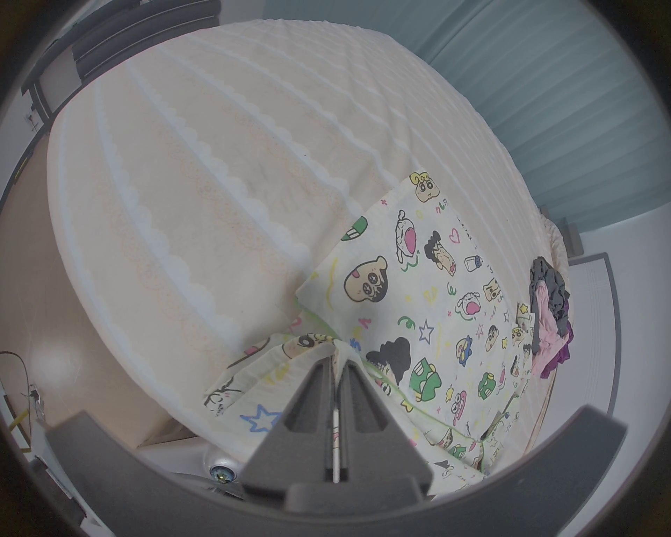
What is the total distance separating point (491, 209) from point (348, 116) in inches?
14.17

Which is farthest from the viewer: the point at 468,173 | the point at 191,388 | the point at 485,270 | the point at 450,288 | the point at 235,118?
the point at 468,173

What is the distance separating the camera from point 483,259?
0.777ft

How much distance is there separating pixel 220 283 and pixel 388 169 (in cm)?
21.8

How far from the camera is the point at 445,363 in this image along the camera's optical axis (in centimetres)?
18.0

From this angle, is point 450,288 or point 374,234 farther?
point 450,288

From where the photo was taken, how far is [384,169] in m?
0.20

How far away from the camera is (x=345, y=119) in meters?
0.20

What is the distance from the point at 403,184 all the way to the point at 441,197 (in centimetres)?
7.3

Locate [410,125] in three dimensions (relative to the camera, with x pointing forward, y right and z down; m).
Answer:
(0.256, 0.135, -0.254)

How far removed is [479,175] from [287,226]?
47.4 cm

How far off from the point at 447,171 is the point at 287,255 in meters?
0.32

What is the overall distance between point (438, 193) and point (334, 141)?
0.520ft

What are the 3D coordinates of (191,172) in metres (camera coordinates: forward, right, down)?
(0.121, -0.125, -0.084)

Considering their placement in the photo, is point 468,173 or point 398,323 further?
point 468,173

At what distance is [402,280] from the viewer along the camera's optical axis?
0.18 metres

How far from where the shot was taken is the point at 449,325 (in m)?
0.19

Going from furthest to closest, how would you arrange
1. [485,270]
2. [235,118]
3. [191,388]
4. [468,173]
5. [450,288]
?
[468,173], [485,270], [450,288], [235,118], [191,388]

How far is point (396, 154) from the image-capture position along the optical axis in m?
0.22

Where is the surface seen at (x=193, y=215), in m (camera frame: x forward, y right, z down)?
(0.118, -0.111, -0.042)

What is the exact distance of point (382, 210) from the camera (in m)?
0.18

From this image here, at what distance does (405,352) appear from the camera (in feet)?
0.51

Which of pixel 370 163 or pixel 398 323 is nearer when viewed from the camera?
pixel 398 323
